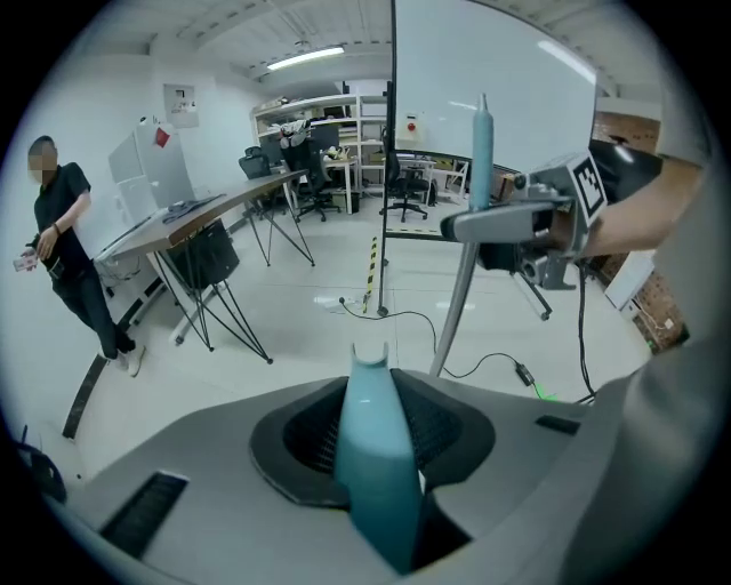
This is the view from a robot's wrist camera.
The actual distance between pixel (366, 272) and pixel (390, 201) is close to 2.05 meters.
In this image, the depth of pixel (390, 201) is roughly 2.77 meters.
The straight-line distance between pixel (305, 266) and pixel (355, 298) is 0.58 meters.
